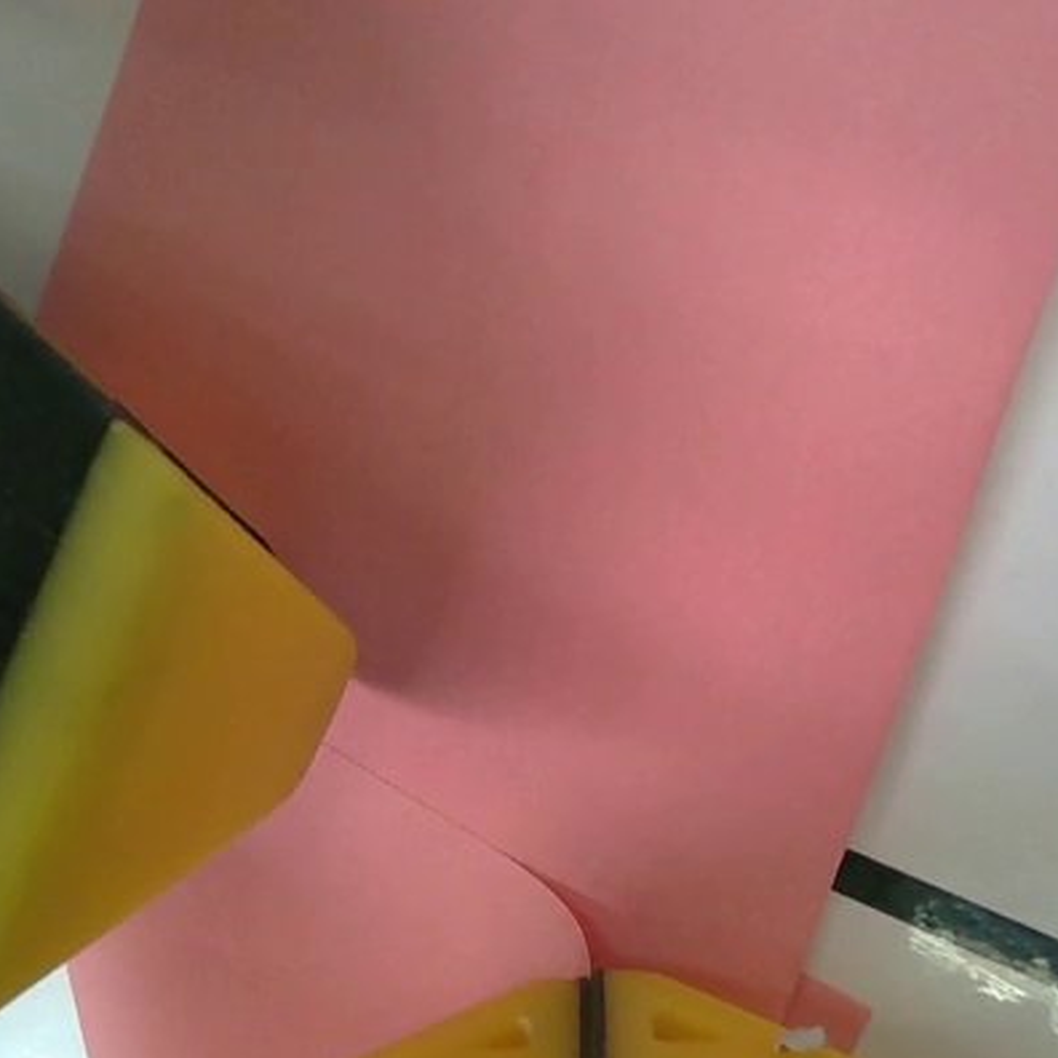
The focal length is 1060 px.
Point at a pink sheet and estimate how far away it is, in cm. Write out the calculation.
Location: (591, 329)
Edge pixels: (80, 190), (964, 512)
Size in pixels = √((964 - 80)² + (512 - 190)²) = 941 px
Real size ≈ 9.9 cm
Depth = focal length · real size / size in pixels = 1060 · 9.9 / 941 = 11.2 cm
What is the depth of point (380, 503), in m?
0.105
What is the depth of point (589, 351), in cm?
10.3
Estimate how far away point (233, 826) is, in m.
0.078
